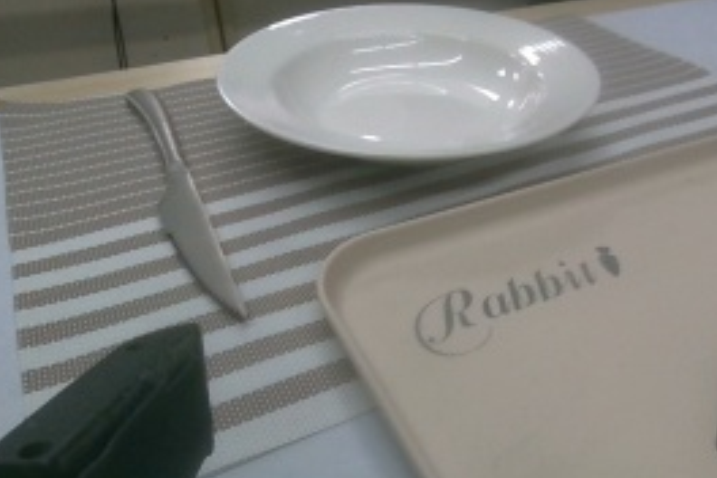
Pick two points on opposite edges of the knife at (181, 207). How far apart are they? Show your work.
Actual size ≈ 2.1 cm
Endpoints: (160, 217), (203, 199)
Apparent size = √((203 − 160)² + (217 − 199)²) = 47 px
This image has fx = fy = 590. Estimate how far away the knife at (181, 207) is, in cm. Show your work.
Distance = focal length × actual size / apparent size = 590 × 2.1 / 47 = 26.4 cm
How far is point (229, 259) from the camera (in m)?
0.252
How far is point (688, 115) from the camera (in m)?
0.364
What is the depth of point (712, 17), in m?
0.509
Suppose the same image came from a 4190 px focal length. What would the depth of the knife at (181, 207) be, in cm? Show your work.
Distance = focal length × actual size / apparent size = 4190 × 2.1 / 47 = 187.2 cm
